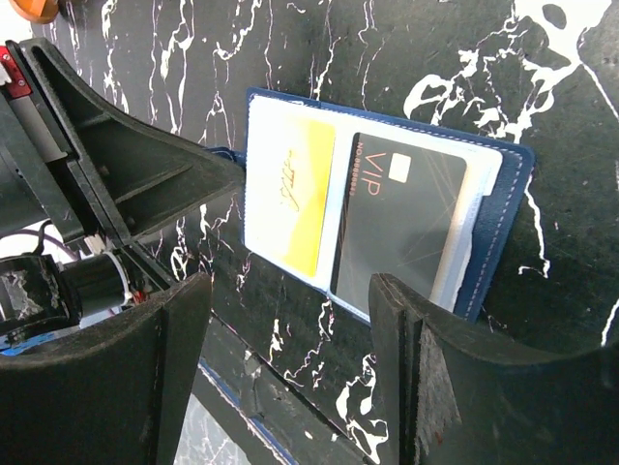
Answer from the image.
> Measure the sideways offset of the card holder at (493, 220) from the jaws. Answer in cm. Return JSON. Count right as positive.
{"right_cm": 8.0}
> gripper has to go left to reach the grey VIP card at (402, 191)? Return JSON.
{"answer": false}
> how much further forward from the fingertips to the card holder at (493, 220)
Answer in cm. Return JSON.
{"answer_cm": 1.6}
